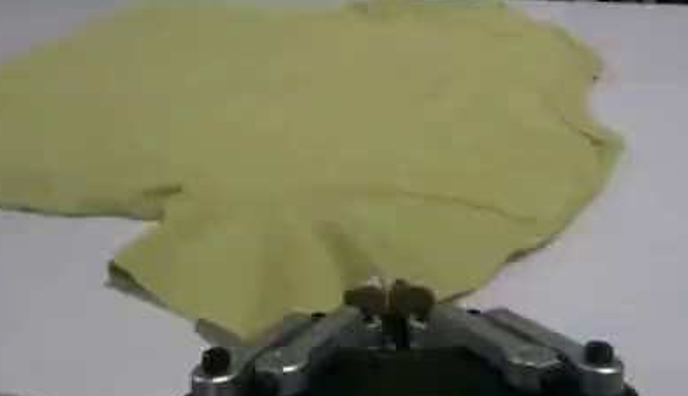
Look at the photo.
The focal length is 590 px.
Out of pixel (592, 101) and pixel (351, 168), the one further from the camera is pixel (592, 101).
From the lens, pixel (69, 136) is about 40.2 centimeters away.
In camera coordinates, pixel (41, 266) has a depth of 28.7 centimeters.
